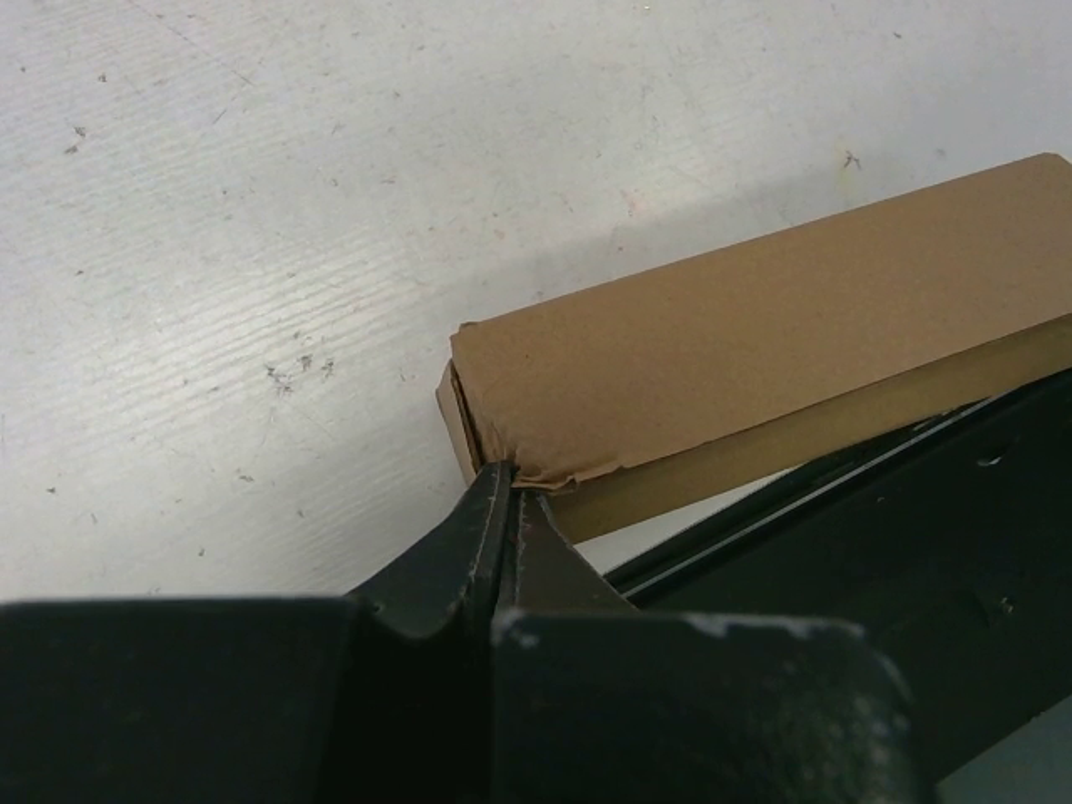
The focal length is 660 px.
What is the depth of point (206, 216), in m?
0.224
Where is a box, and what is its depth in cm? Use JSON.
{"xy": [649, 392], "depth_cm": 15.7}
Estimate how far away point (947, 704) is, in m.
0.285
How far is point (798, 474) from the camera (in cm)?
27.4
